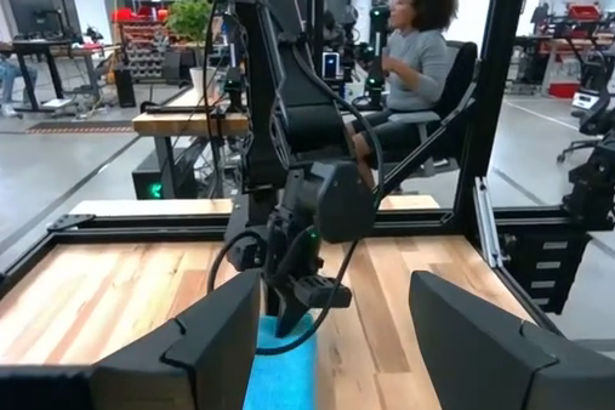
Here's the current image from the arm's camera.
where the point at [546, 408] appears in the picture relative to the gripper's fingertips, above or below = Below.
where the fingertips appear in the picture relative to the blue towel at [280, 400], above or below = Above.
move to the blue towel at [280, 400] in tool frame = Left 36 mm; down 246 mm; forward 211 mm.
